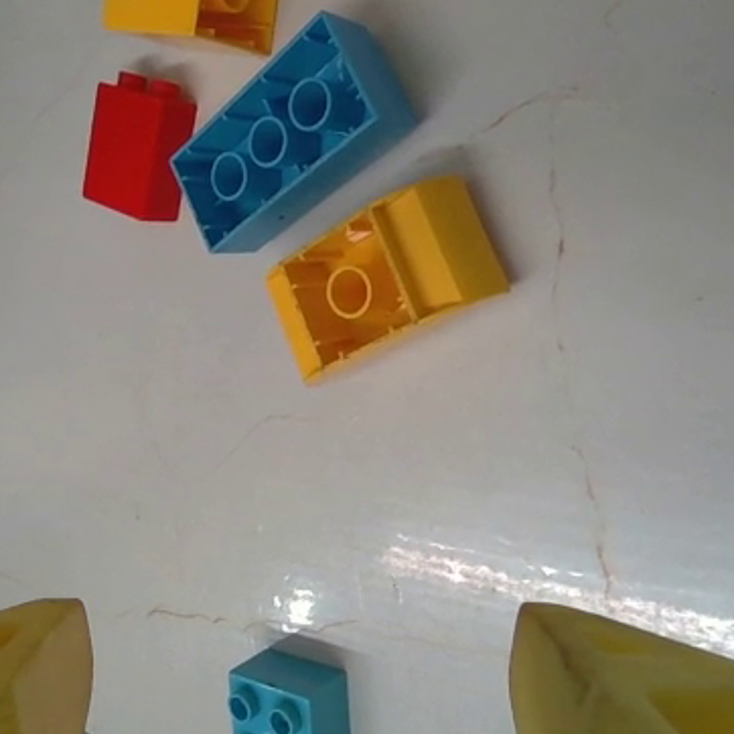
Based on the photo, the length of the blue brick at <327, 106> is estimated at 67 mm.
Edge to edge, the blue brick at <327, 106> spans 35 mm.
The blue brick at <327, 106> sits 206 mm from the camera.
